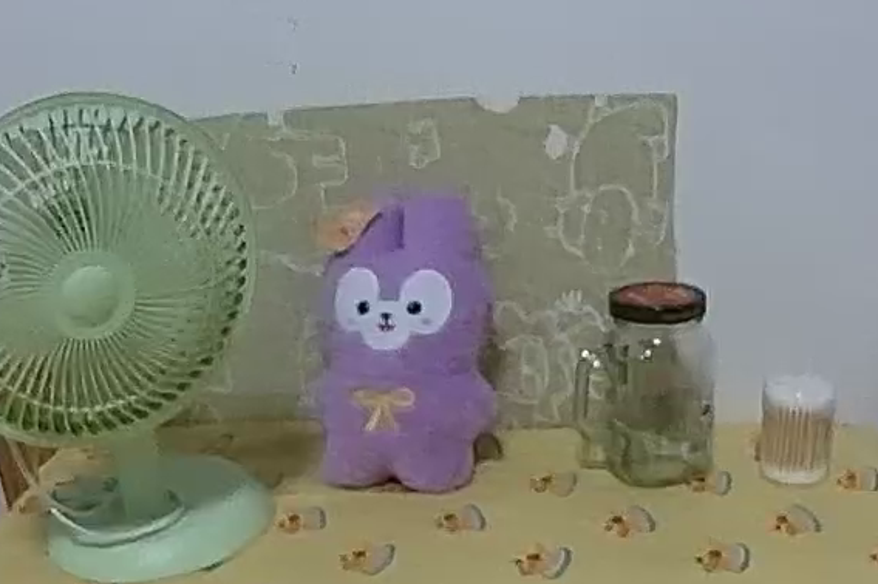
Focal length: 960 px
The physical length of the purple plush toy comes to roughly 8.8 inches.
Measured point to point, the green desk fan at pixel (84, 238) and the purple plush toy at pixel (402, 294) are 10.3 inches apart.
The real width of the purple plush toy is roughly 4.6 inches.
The green desk fan and the purple plush toy differ in depth, and the closer of them is the green desk fan.
